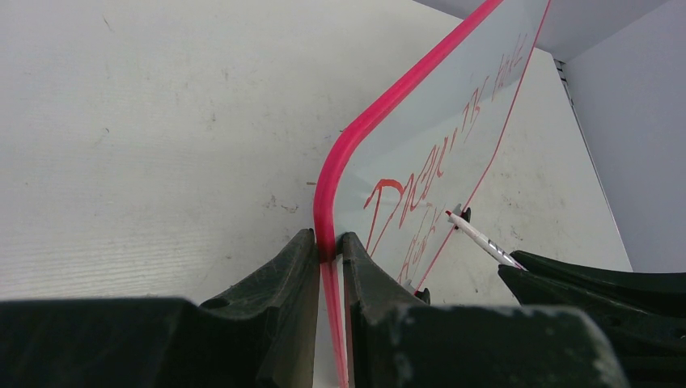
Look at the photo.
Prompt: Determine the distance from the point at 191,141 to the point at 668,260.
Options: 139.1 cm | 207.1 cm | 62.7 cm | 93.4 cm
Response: 93.4 cm

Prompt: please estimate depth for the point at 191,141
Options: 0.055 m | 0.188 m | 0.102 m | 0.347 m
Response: 0.347 m

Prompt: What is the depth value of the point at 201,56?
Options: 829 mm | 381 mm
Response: 381 mm

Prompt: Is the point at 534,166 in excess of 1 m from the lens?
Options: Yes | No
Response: No

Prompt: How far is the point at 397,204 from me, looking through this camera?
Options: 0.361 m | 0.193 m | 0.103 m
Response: 0.193 m

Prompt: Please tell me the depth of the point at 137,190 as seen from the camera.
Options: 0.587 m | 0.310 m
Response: 0.310 m

